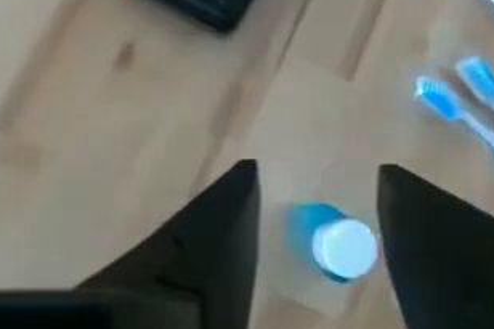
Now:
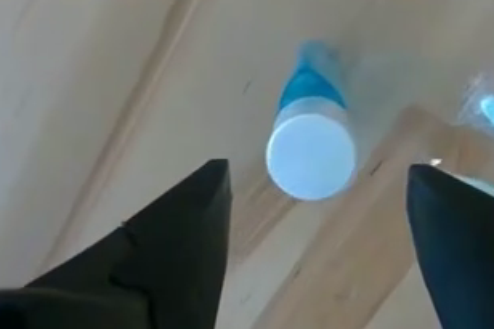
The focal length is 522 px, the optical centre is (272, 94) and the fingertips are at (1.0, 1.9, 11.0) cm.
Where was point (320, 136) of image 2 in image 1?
[353, 234]
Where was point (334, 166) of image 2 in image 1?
[364, 252]
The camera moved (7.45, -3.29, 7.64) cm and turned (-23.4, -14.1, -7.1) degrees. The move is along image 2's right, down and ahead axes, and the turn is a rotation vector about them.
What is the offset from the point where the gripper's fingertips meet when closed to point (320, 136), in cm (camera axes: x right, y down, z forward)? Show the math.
Match in image 1: (353, 234)
Lens distortion: small
Without the rotation = (353, 234) rotated by (23.4, 14.1, 7.1) degrees = (484, 36)
Parallax in x = 484 - 320 = 164 px
Pixels from centre = 484 - 272 = 212 px
Depth = (focal length * move right - pixels from centre * move ahead) / parallax = (522 * 7.45 - 212 * 7.64) / 164 = (3888.9 - 1619.68) / 164 = 2269.22 / 164 = 13.8 cm
Right of the camera = (x - centre x) * depth / focal length = (320 - 272) * 13.8 / 522 = 1.3 cm
Down from the camera = (y - centre y) * depth / focal length = (136 - 94) * 13.8 / 522 = 1.1 cm
Offset = (right, down, depth) - fingertips = (1.3, 1.1, 13.8) - (1.0, 1.9, 11.0) = (0.3, -0.8, 2.8) cm
If I closed now, would that point be between the fingertips? no
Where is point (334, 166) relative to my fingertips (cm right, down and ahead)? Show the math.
Match in image 1: (364, 252)
Lens distortion: small
Without the rotation = (364, 252) rotated by (23.4, 14.1, 7.1) degrees = (491, 56)
Parallax in x = 491 - 334 = 157 px
Pixels from centre = 491 - 272 = 219 px
Depth = (focal length * move right - pixels from centre * move ahead) / parallax = (522 * 7.45 - 219 * 7.64) / 157 = (3888.9 - 1673.16) / 157 = 2215.74 / 157 = 14.1 cm
Right of the camera = (x - centre x) * depth / focal length = (334 - 272) * 14.1 / 522 = 1.7 cm
Down from the camera = (y - centre y) * depth / focal length = (166 - 94) * 14.1 / 522 = 1.9 cm
Offset = (right, down, depth) - fingertips = (1.7, 1.9, 14.1) - (1.0, 1.9, 11.0) = (0.7, 0.0, 3.1) cm
If I closed now, would that point be between the fingertips? no
